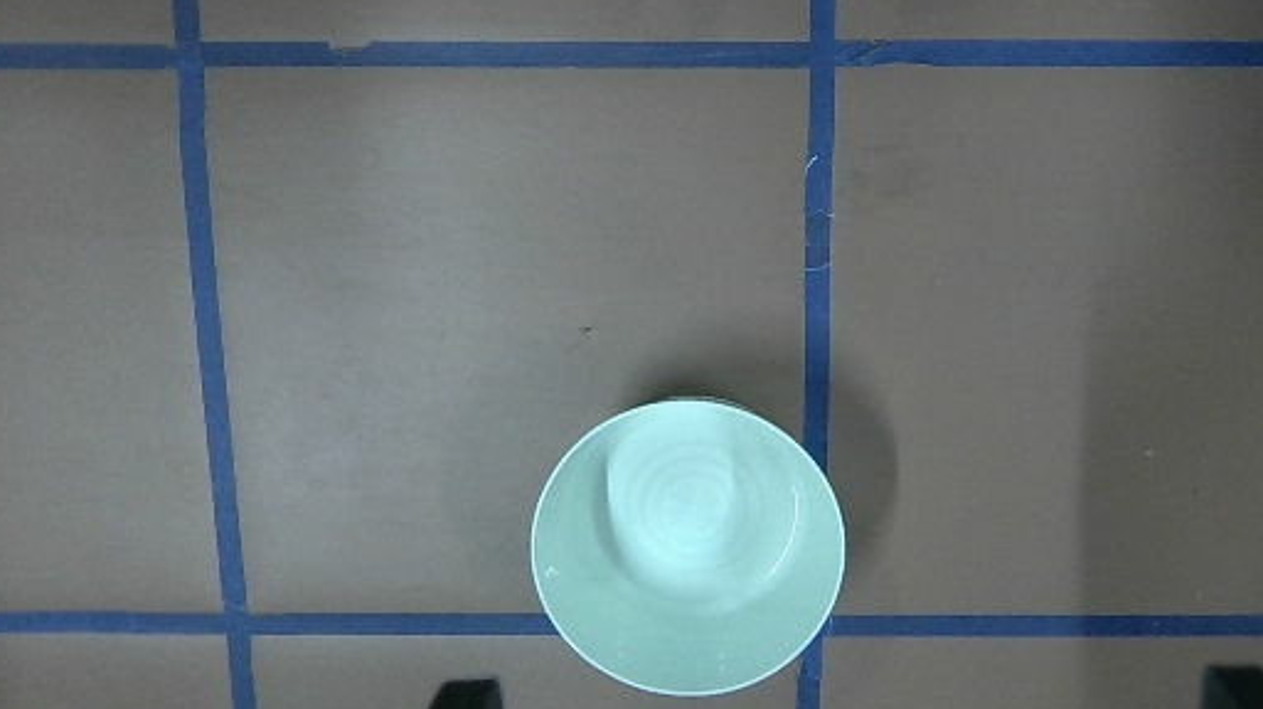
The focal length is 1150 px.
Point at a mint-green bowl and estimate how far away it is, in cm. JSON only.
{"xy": [688, 547], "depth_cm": 48.1}
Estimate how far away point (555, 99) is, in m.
0.446
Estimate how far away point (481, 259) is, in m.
0.458
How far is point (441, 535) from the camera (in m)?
0.480
